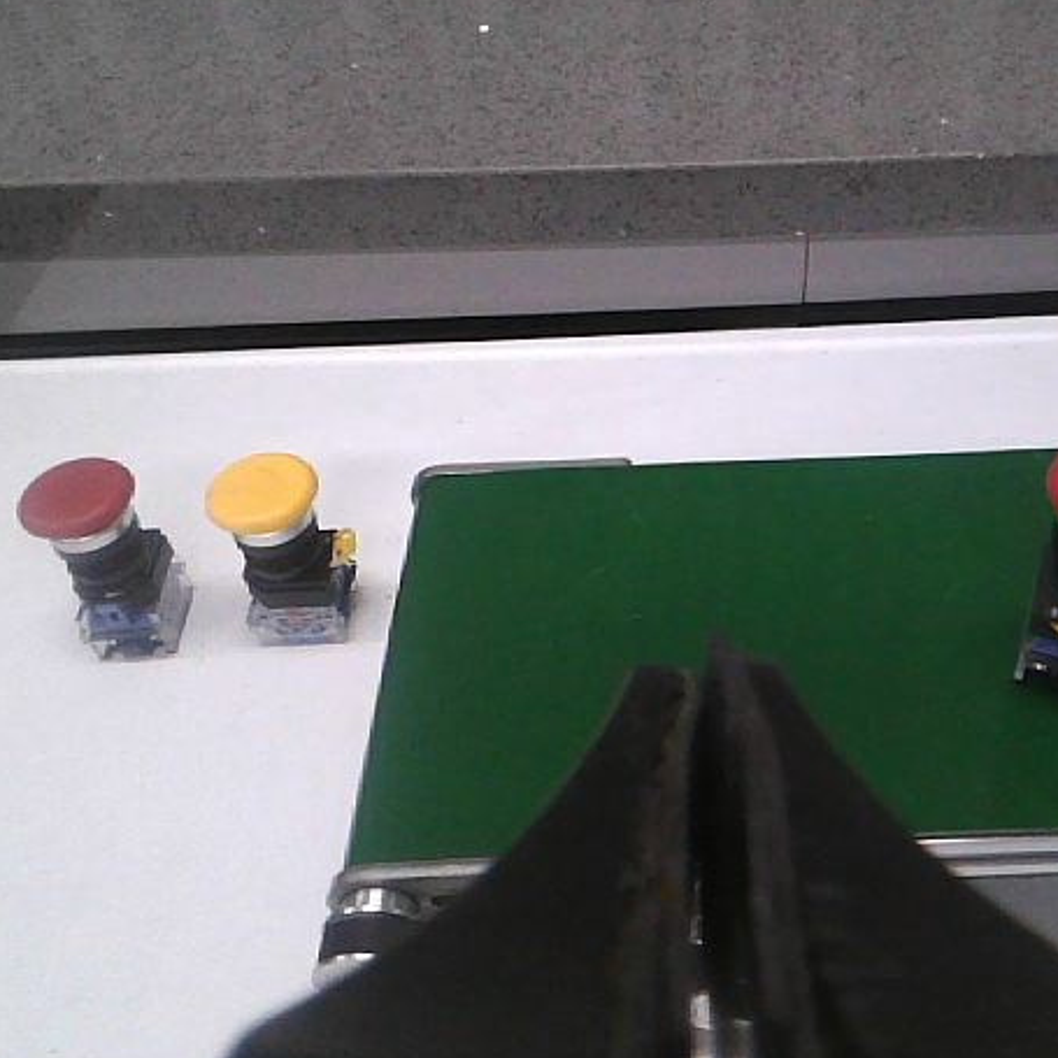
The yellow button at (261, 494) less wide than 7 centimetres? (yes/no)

yes

